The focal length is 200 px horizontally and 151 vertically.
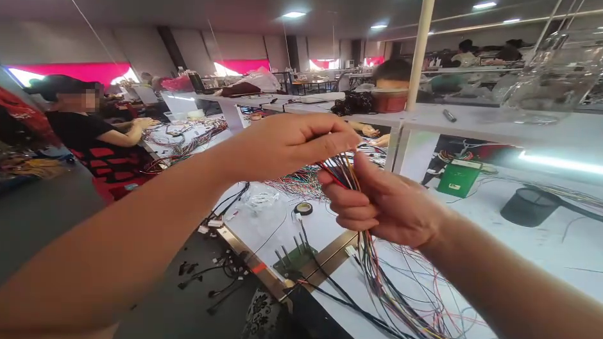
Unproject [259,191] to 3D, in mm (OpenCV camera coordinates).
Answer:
(-135, 94, 676)

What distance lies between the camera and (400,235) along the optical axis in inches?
7.21

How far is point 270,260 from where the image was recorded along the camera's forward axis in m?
0.49

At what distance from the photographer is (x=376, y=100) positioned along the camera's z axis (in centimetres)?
45.9

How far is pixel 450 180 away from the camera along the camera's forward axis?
61.4 cm

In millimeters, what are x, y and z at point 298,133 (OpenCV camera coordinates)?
(-2, -36, 153)

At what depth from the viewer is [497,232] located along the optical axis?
51.8cm

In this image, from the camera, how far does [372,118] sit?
17.35 inches

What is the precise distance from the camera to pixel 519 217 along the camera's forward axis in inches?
20.18

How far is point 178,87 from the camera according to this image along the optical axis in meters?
1.47

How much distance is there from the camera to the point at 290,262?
0.47 meters

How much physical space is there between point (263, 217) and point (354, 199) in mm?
450

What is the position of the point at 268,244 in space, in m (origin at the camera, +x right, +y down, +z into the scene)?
(-0.081, 0.249, 0.526)

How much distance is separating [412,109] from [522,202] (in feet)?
1.44
